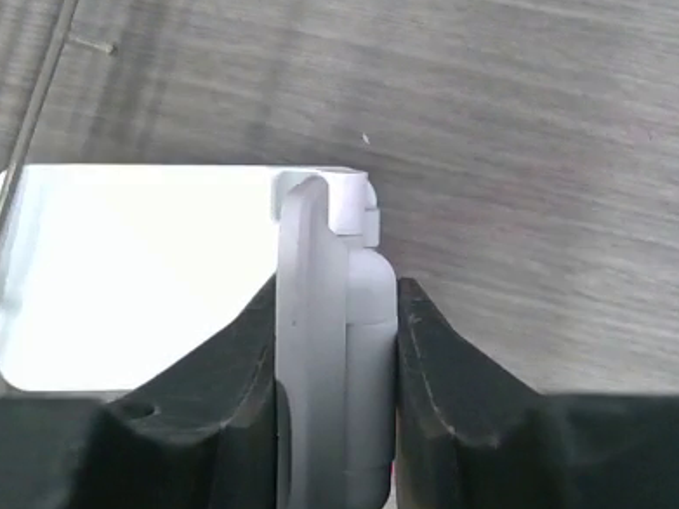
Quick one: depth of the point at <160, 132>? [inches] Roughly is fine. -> 9 in.
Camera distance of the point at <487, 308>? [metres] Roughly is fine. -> 0.21 m.
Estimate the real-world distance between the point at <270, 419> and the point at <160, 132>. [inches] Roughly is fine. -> 6 in.
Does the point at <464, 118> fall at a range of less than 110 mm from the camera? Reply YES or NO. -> NO.
